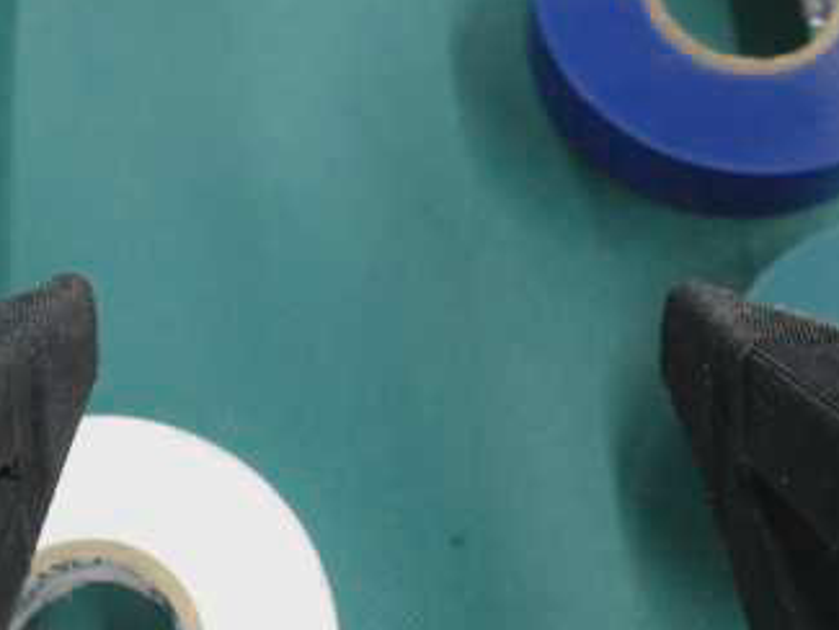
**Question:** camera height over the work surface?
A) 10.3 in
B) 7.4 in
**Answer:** A

